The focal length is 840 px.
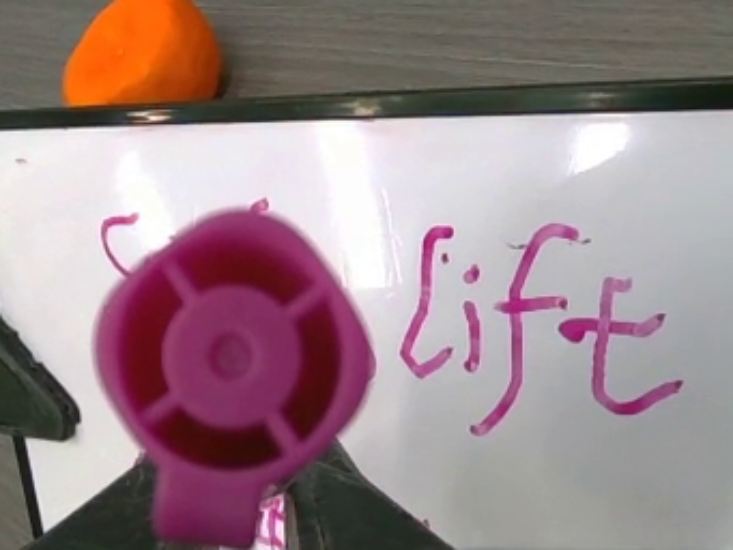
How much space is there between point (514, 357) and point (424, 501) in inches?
1.82

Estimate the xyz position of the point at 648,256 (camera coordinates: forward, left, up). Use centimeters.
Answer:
(16.9, -5.3, 0.3)

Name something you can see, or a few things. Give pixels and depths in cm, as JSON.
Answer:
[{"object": "magenta marker", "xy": [235, 370], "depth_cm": 6.9}]

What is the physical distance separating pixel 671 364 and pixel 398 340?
0.194 ft

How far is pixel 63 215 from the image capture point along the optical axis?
24.3 centimetres

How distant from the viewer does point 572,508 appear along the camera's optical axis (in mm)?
190

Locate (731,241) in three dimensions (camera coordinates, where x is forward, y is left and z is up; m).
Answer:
(0.161, -0.066, 0.006)

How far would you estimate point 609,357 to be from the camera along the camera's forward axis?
0.582 ft

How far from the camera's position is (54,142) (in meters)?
0.237

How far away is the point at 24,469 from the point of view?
0.284m

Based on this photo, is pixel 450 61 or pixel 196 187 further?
pixel 450 61

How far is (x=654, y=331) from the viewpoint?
172mm

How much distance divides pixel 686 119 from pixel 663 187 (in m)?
0.013

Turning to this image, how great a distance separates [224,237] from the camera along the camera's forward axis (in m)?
0.069

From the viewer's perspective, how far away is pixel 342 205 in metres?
0.198

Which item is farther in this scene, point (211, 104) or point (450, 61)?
point (450, 61)

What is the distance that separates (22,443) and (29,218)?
8.5cm

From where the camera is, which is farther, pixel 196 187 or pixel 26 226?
pixel 26 226
